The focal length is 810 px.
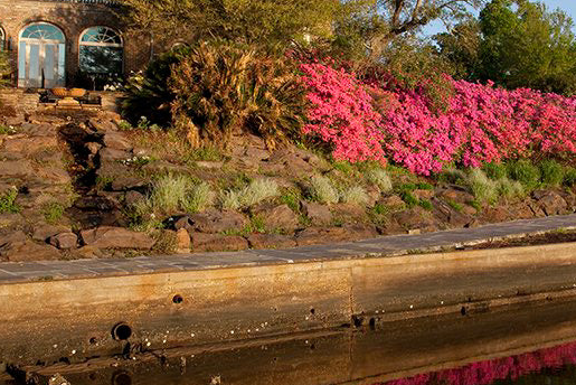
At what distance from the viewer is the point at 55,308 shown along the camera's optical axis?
29.7 feet

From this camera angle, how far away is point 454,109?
20.7 m

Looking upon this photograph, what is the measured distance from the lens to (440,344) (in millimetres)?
10923

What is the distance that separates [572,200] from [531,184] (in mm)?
1307

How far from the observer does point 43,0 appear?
2936 cm

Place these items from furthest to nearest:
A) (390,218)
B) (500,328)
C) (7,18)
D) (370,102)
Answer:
(7,18) > (370,102) > (390,218) > (500,328)

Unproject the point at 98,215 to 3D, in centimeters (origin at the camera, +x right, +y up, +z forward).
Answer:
(-275, -32, 1245)

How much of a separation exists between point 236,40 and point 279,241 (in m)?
7.84

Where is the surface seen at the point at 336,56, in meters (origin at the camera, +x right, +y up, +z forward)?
(1.18, 3.33, 19.64)

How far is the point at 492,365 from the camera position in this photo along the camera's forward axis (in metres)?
10.3

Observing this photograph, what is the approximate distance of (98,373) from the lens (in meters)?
9.17

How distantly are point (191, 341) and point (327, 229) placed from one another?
168 inches

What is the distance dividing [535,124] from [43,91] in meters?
13.0

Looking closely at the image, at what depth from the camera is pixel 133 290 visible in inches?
373

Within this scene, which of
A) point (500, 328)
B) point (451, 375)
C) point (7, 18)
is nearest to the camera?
point (451, 375)

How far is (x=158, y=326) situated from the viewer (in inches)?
381

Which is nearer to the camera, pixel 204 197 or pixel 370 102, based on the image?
pixel 204 197

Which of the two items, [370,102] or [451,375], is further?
[370,102]

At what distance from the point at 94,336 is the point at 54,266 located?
4.81 ft

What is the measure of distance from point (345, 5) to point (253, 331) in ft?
39.9

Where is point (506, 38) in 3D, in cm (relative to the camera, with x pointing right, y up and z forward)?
(897, 635, 3217)

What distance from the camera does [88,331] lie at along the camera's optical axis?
927cm

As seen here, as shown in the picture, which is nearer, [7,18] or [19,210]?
[19,210]
